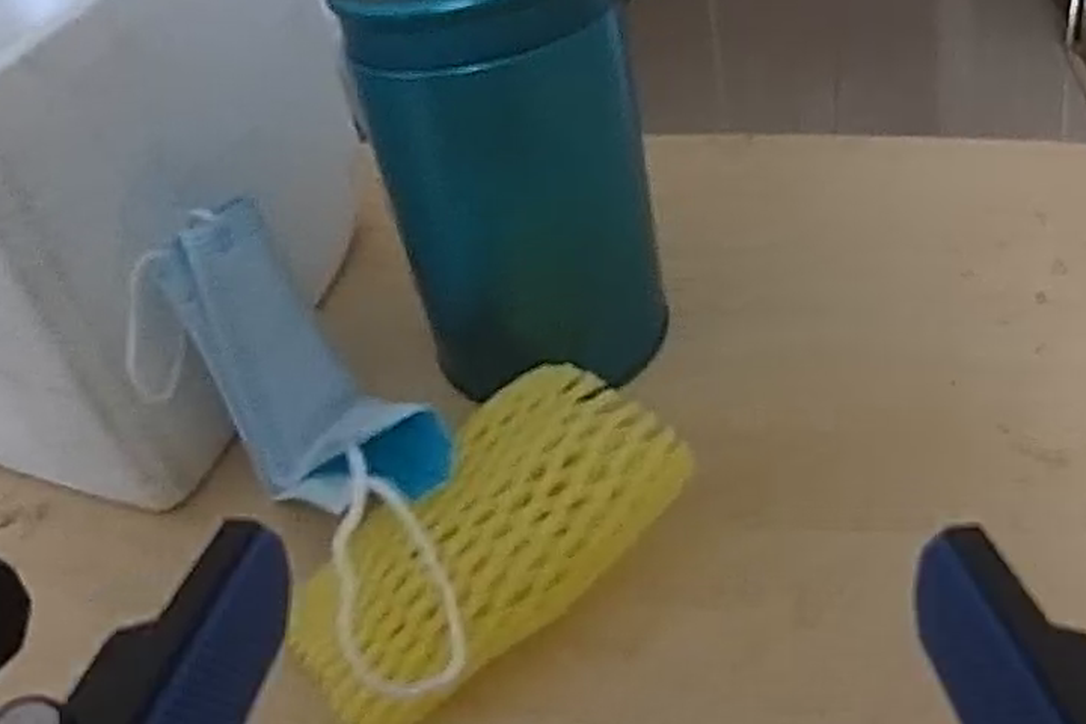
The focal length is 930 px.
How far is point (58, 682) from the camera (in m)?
0.232
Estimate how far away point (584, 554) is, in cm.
22.4
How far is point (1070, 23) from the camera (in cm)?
200.9
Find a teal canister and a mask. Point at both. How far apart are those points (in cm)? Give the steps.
Teal canister: pixel (486, 30), depth ≈ 22.9 cm
Mask: pixel (343, 445), depth ≈ 23.9 cm
Gap in the image plane ≈ 11.5 cm
Depth gap = 23.9 - 22.9 = 1.0 cm
Straight-line distance = √(gap in the image plane² + depth gap²) = √(11.5² + 1.0²) = 11.5 cm
